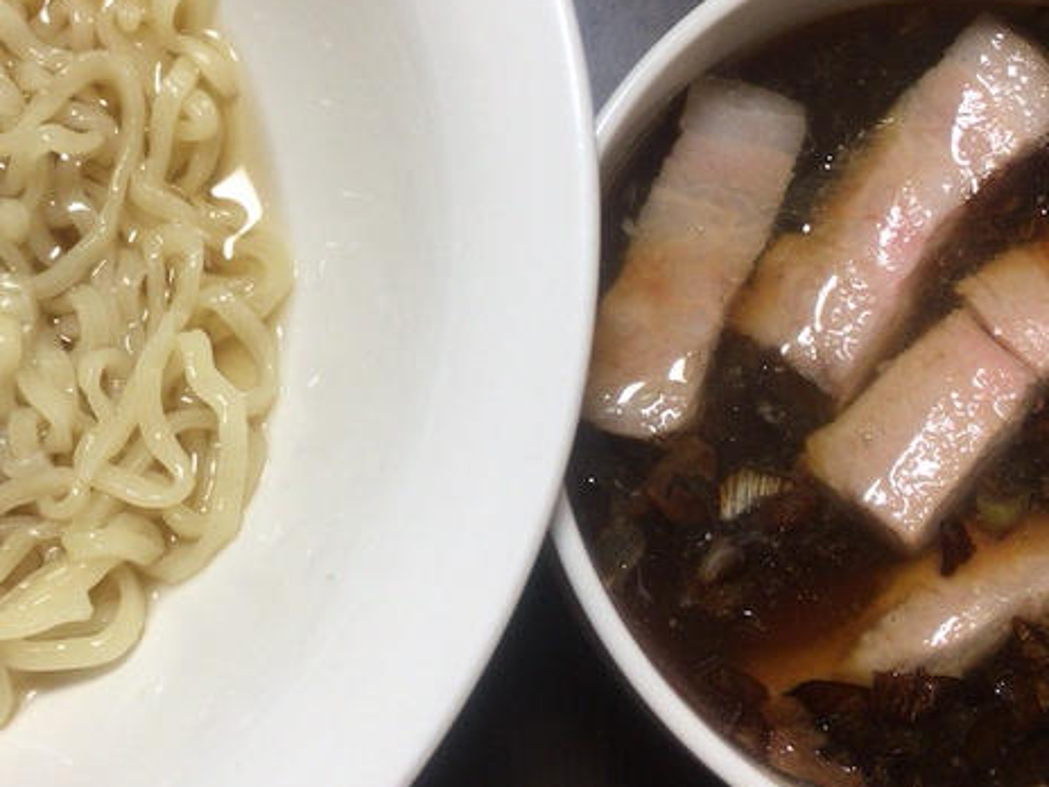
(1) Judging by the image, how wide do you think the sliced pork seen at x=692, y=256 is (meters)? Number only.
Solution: 0.017
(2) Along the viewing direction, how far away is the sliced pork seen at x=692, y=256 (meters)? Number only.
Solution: 0.311
